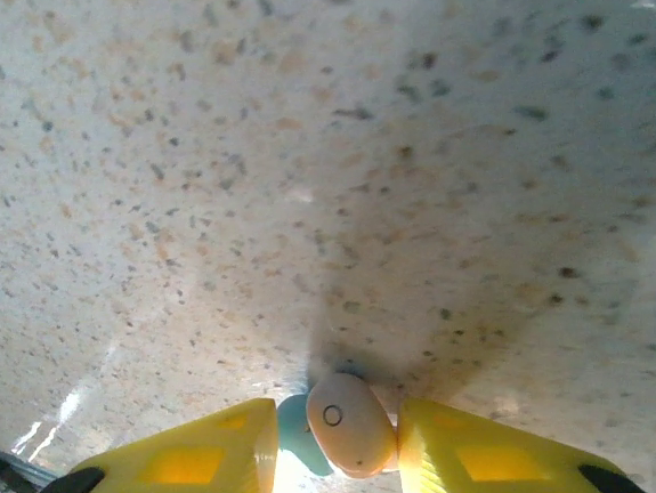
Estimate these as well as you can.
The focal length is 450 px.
> How much distance lies between the pale blue earbud seen at (294, 430) and the spot at pixel (541, 145), point to point?
[A] 27.3 cm
[B] 8.0 cm
[C] 14.8 cm
[D] 50.4 cm
B
> Which is the more faraway one, the spot at pixel (235, 54) or the pale blue earbud seen at (294, 430)?
[A] the spot at pixel (235, 54)
[B] the pale blue earbud seen at (294, 430)
B
> The spot at pixel (120, 265) — depth?
[A] 5.5 cm
[B] 10.9 cm
[C] 2.7 cm
[D] 1.4 cm
B
> From the camera's point of view, which is nearer: the spot at pixel (541, 145) or the whitish earbud seen at (349, 421)?
[A] the spot at pixel (541, 145)
[B] the whitish earbud seen at (349, 421)
A
> Is the camera more than 10 cm away from the spot at pixel (11, 371)?
[A] No
[B] Yes
B
> Which object, the spot at pixel (189, 438) or the spot at pixel (224, 260), has more distance to the camera?
[A] the spot at pixel (189, 438)
[B] the spot at pixel (224, 260)
B
> If I'm looking through this camera, how far away is the spot at pixel (276, 313)?
[A] 9.6 cm
[B] 15.4 cm
A
